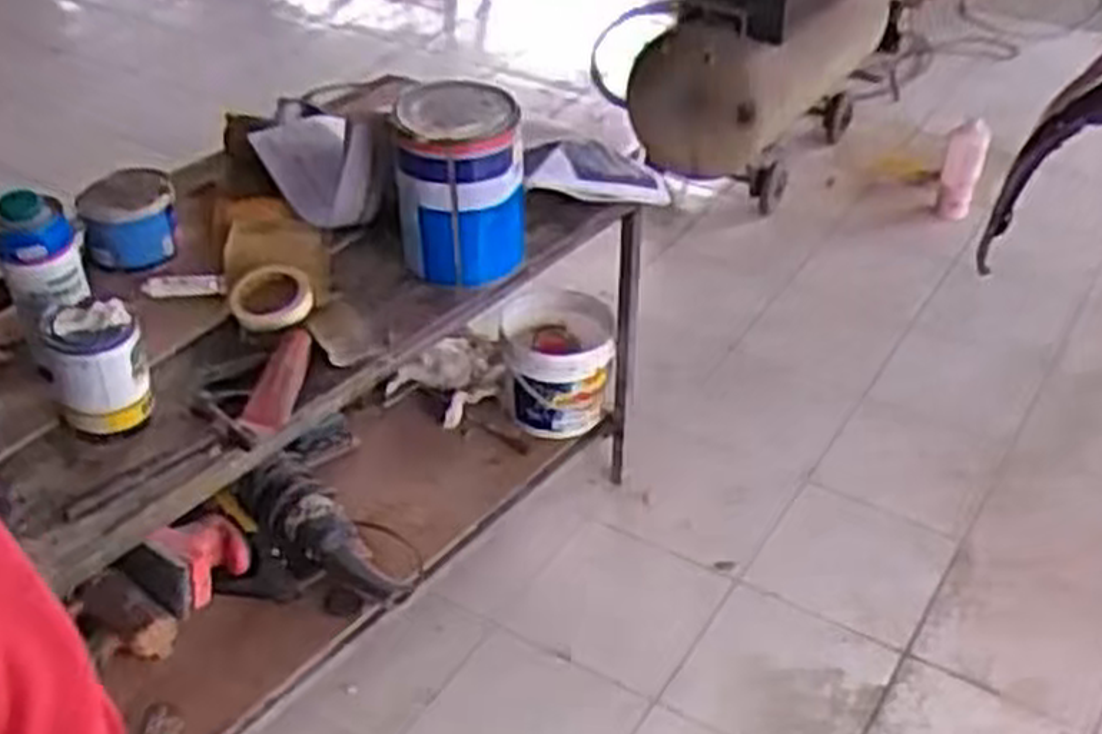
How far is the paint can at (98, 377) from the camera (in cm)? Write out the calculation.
Edges: (86, 302), (113, 437)
Actual size ≈ 15.0 cm
Size in pixels = √((113 - 86)² + (437 - 302)²) = 138 px
Focal length ≈ 1140 px
Distance from the camera = focal length × actual size / size in pixels = 1140 × 15.0 / 138 = 123.9 cm
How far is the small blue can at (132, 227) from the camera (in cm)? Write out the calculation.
Edges: (127, 168), (127, 273)
Actual size ≈ 13.7 cm
Size in pixels = 273 - 168 = 105 px
Distance from the camera = focal length × actual size / size in pixels = 1140 × 13.7 / 105 = 148.7 cm
